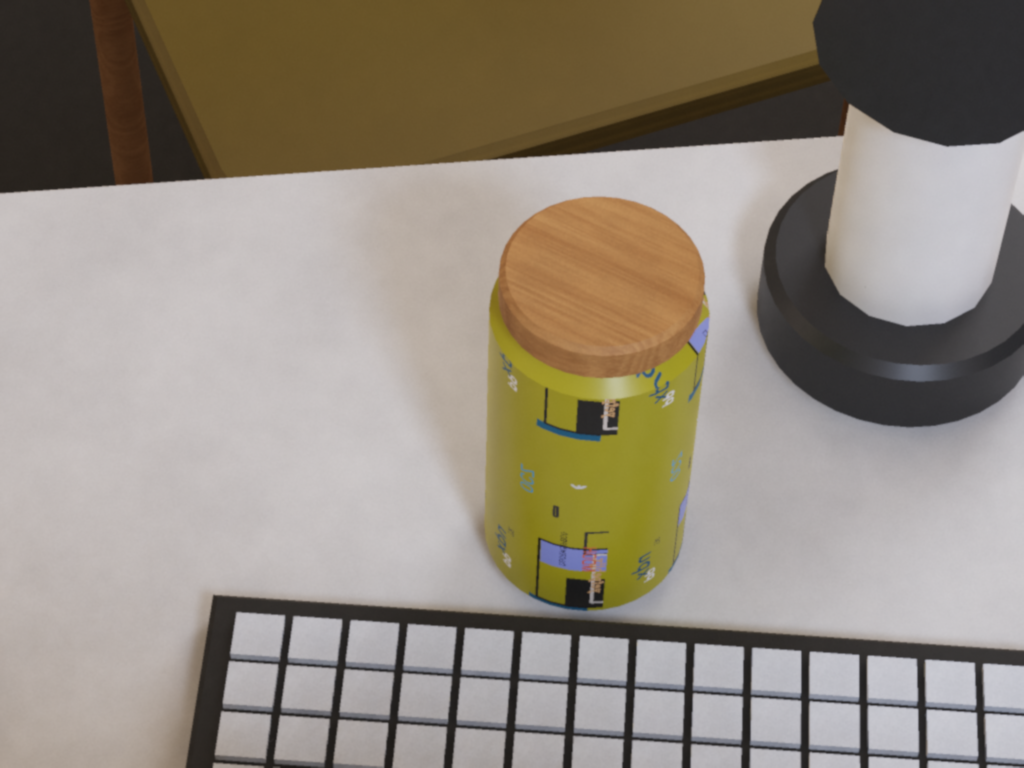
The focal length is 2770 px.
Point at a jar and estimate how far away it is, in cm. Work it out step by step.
Position in the image: (593, 401)
Edge pixels: (487, 395), (698, 411)
Span in pixels = sqrt((698 - 487)^2 + (411 - 395)^2) = 212 px
True span: about 6.7 cm
Distance from the camera = focal length * true span / span in pixels = 2770 * 6.7 / 212 = 87.5 cm
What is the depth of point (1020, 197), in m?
1.06
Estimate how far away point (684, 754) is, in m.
0.89
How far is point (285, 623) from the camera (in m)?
0.92
